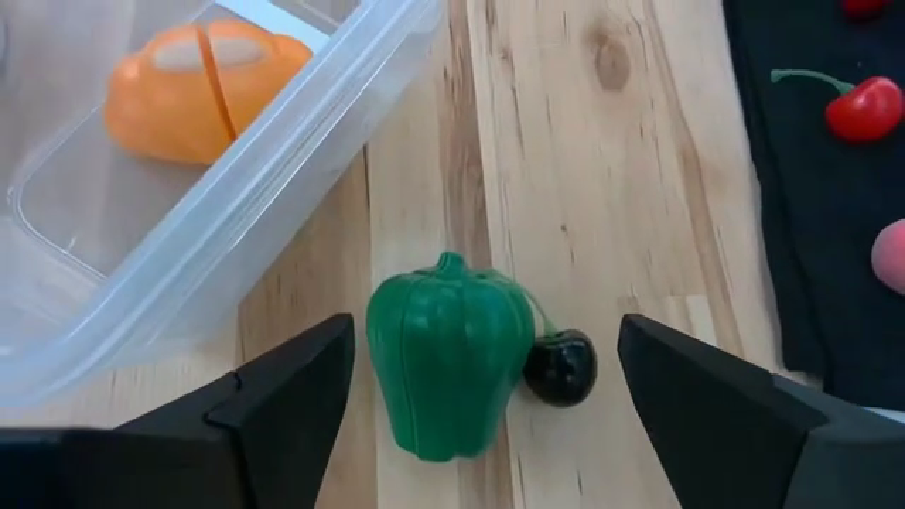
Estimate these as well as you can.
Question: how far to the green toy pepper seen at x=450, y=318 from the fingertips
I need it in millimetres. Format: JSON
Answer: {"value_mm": 16}

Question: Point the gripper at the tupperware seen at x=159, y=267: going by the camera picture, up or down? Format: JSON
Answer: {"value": "up"}

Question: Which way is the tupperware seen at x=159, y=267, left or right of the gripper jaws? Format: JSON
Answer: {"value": "left"}

